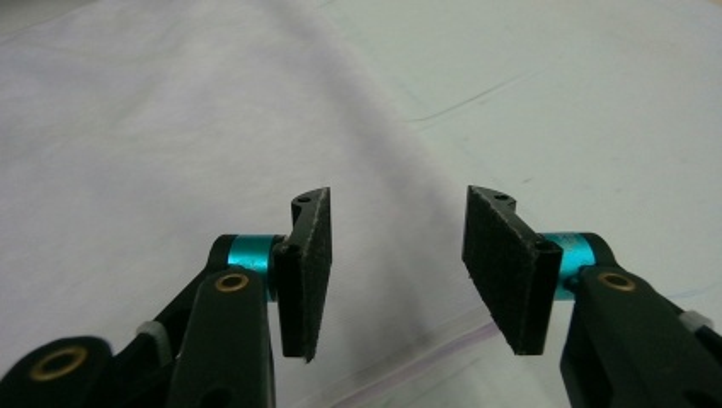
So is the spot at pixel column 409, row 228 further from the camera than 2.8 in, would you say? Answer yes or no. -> yes
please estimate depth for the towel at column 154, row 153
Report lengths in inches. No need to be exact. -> 8 in
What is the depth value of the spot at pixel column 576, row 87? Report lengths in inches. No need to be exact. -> 8 in
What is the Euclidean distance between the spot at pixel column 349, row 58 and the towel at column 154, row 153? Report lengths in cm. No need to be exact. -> 13 cm
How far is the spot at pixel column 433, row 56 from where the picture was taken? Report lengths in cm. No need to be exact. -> 23 cm
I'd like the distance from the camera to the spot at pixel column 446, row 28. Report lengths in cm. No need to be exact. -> 24 cm
